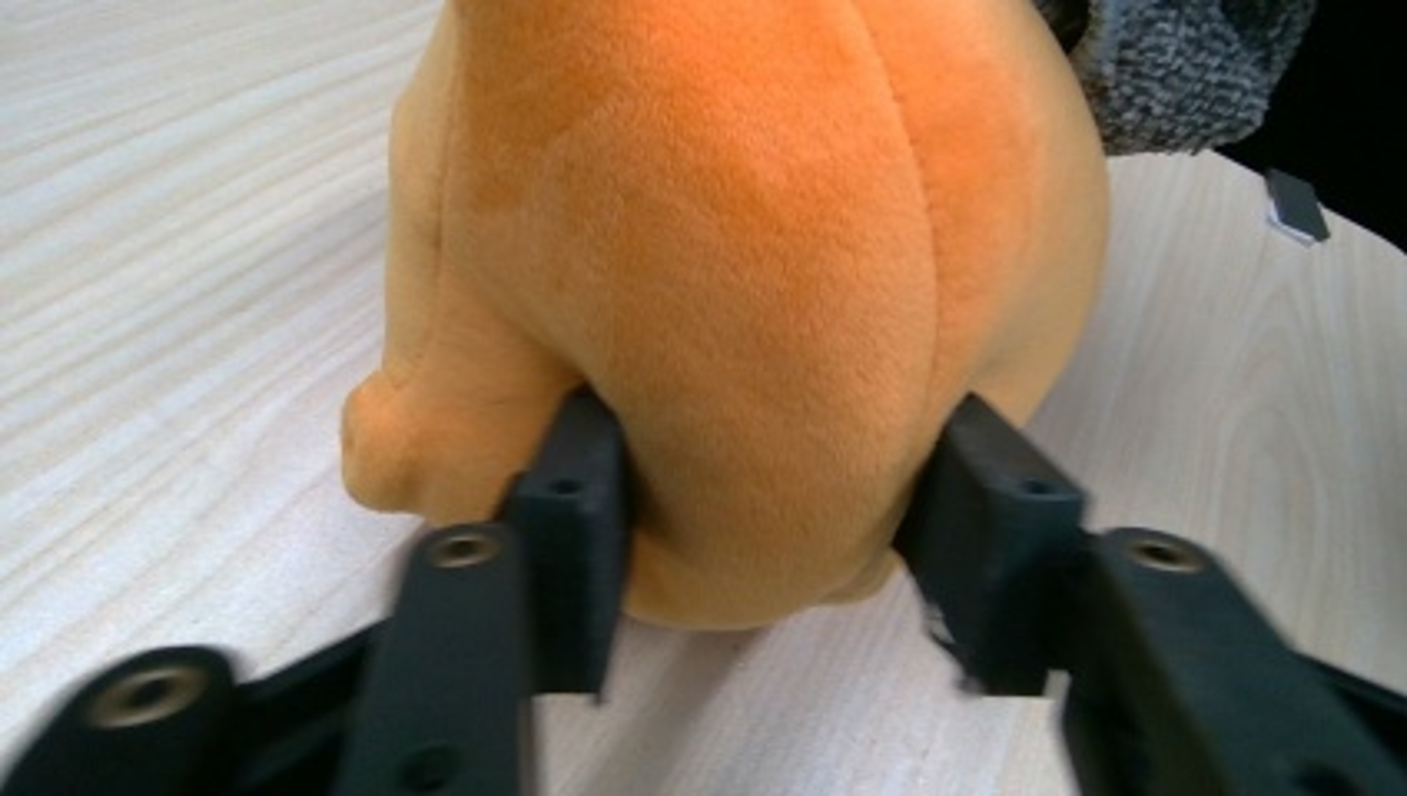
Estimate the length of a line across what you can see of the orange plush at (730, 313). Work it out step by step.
True size ≈ 10.0 cm
Opposite edges: (389, 313), (1086, 313)
Size in the image = 1086 - 389 = 697 px
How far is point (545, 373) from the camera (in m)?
0.09
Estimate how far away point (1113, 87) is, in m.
0.13
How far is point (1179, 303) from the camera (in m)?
0.25
